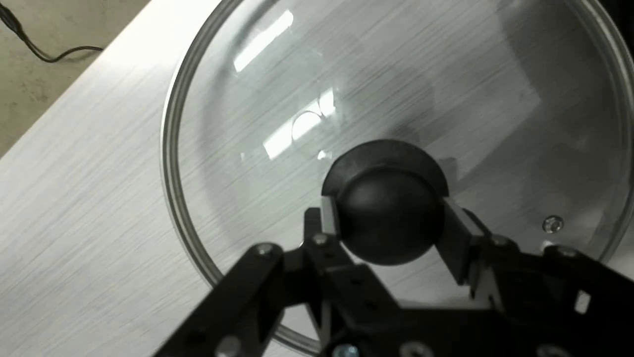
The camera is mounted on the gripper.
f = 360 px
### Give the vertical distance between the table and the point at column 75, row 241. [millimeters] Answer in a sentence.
Its height is 0 millimetres.

